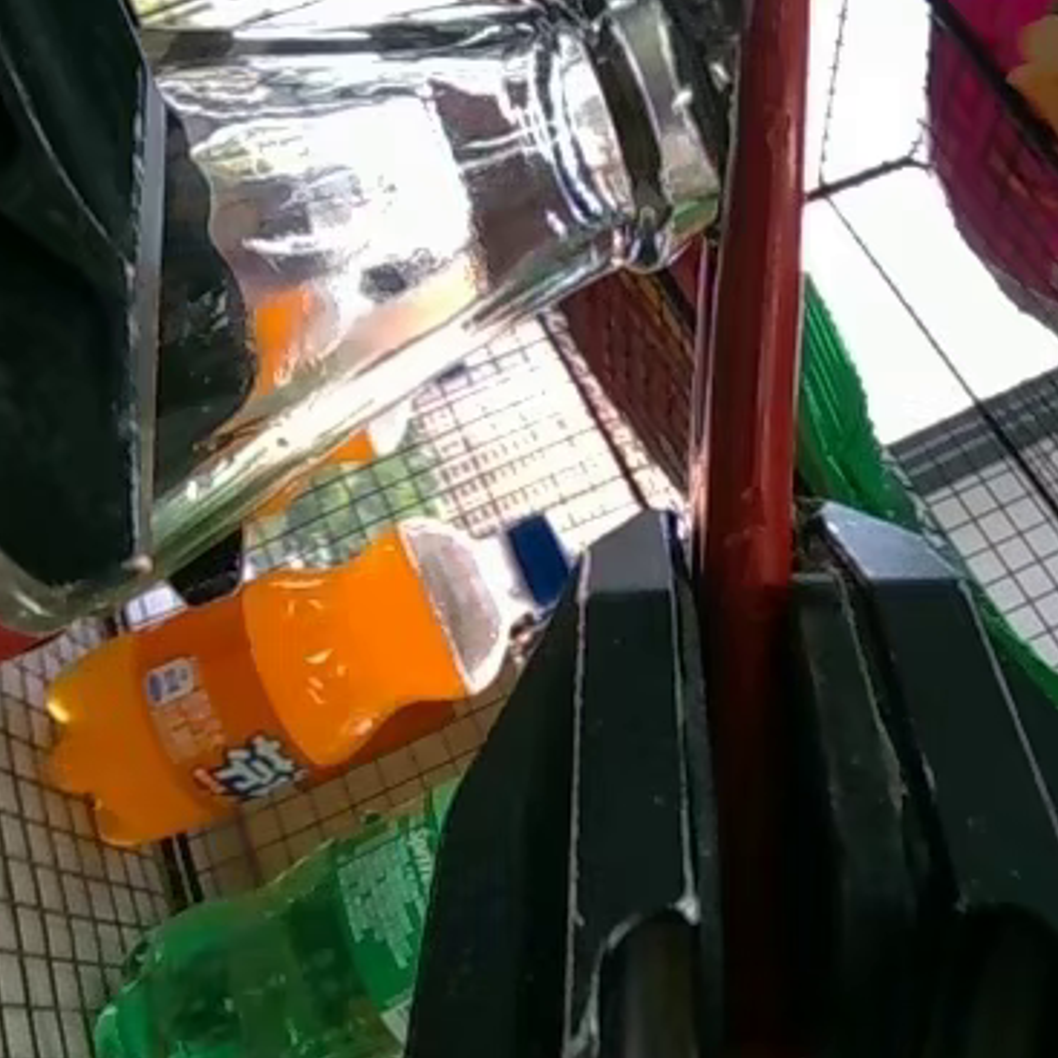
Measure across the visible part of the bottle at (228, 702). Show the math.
True span ≈ 13.5 cm
Endpoints: (51, 778), (491, 591)
Apparent span = sqrt((491 - 51)^2 + (778 - 591)^2) = 478 px
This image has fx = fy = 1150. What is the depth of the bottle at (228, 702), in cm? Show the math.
Distance from the camera = focal length * true span / apparent span = 1150 * 13.5 / 478 = 32.5 cm
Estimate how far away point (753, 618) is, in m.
0.075
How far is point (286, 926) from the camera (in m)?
0.298
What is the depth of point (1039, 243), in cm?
38.0
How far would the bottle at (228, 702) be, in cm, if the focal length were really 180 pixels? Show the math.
Distance from the camera = focal length * true span / apparent span = 180 * 13.5 / 478 = 5.1 cm
